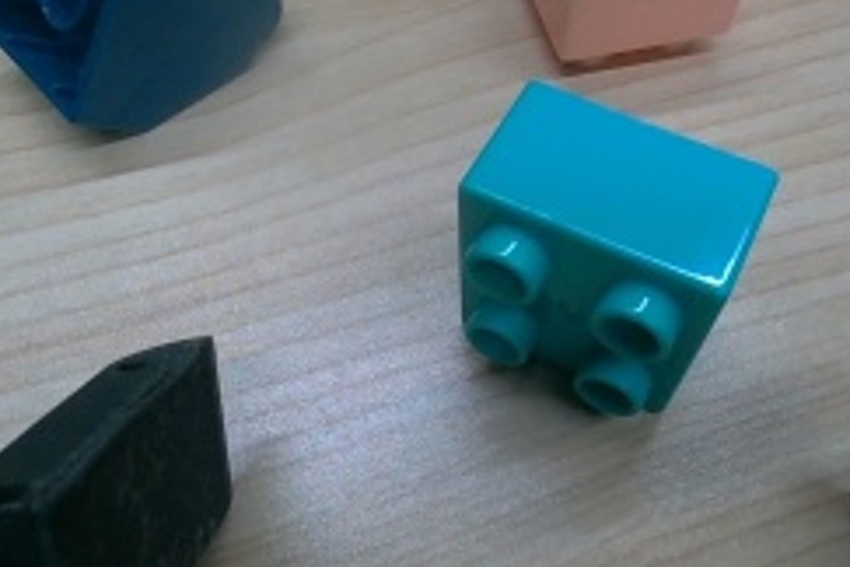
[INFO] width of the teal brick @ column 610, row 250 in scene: 3.2 cm
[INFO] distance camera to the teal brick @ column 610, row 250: 8.2 cm
